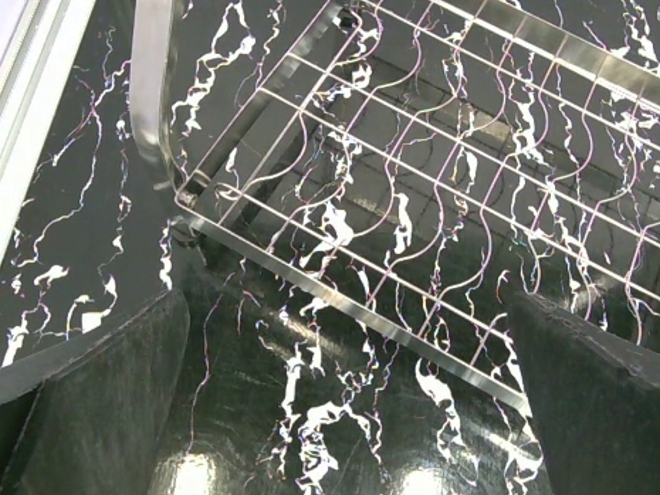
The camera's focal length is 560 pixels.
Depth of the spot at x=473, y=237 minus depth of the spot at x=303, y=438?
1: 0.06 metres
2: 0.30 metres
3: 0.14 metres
1: 0.06 metres
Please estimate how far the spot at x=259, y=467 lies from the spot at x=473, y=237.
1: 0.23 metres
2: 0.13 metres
1: 0.23 metres
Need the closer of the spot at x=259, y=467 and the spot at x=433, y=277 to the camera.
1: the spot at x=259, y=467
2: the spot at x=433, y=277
1: the spot at x=259, y=467
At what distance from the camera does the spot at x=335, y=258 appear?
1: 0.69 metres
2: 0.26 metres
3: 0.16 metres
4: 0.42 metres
4: 0.42 metres
